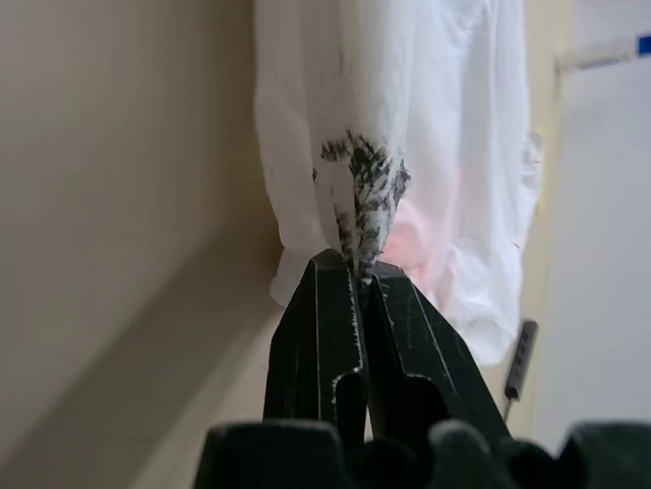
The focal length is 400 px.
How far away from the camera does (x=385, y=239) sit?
7.4 cm

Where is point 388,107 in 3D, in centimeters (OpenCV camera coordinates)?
(1.1, -2.1, 6.3)

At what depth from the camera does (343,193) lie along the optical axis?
0.07 metres

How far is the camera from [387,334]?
6.5 centimetres

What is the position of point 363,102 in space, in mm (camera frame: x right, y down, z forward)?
(7, -22, 63)

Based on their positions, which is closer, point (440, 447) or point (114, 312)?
point (440, 447)

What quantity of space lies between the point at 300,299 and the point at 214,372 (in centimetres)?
5.9

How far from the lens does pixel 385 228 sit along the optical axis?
0.07 meters

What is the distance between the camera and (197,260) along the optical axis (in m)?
0.11

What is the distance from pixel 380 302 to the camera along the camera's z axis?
6.9cm

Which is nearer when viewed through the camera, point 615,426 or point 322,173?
point 615,426

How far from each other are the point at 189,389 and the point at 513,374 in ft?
1.63

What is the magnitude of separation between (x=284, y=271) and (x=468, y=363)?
0.07m

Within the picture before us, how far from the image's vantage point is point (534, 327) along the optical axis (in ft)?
1.85

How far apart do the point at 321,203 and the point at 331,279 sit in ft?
0.05

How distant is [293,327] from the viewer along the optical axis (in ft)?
0.21

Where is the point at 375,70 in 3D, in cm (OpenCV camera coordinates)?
(0.8, -2.6, 6.2)

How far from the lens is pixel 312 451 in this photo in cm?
4.9

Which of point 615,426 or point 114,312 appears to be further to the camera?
point 114,312

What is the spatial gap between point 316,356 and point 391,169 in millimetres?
32
